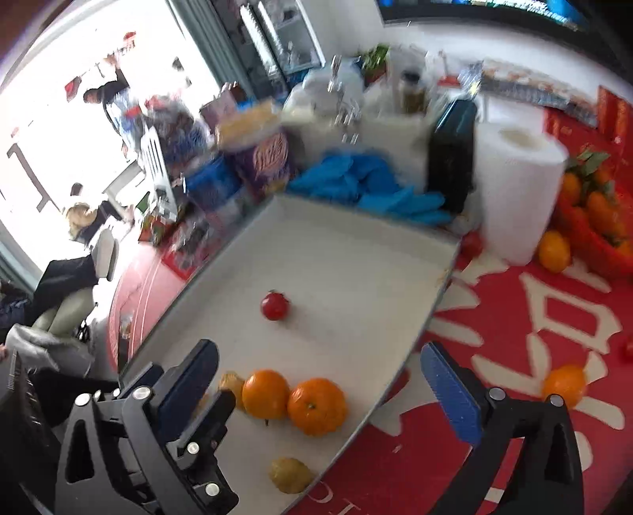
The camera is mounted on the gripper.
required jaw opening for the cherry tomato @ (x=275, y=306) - 2.3 cm
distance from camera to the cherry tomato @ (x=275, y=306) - 19.1 cm
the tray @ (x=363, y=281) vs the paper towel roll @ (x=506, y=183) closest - The paper towel roll
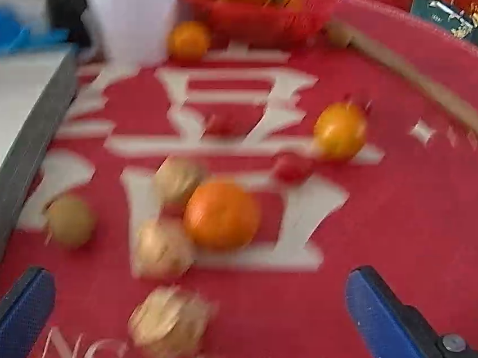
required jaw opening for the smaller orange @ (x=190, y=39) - 3.4 cm
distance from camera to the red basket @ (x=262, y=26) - 26.1 cm
